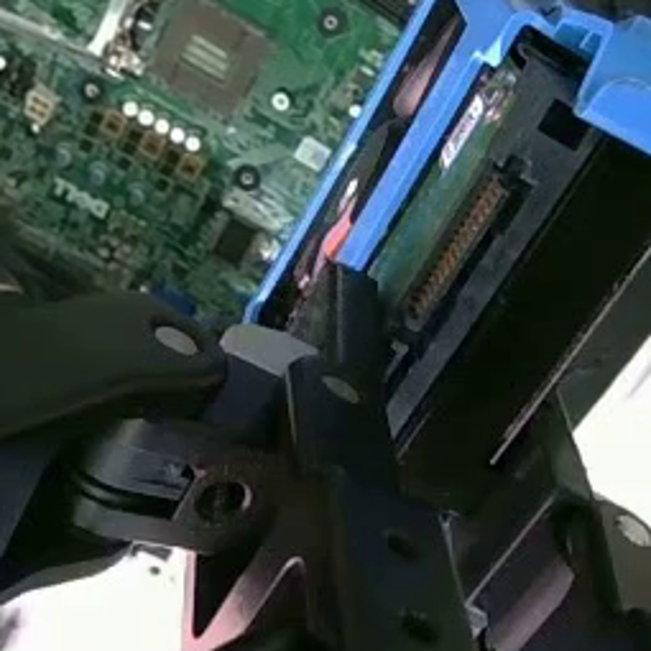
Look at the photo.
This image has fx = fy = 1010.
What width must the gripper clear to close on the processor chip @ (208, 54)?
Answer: The real-world width of the processor chip @ (208, 54) is close to 4.1 cm.
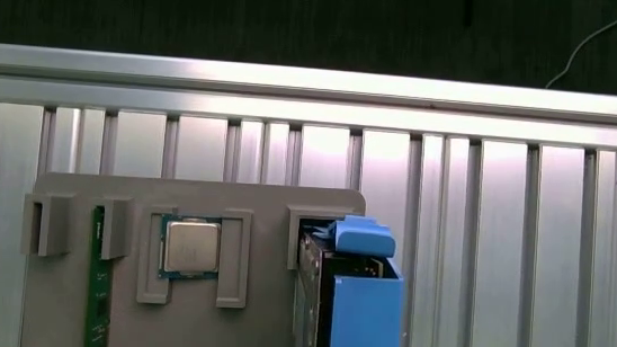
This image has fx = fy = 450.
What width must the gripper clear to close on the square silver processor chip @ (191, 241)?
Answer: The real-world width of the square silver processor chip @ (191, 241) is close to 3.1 cm.
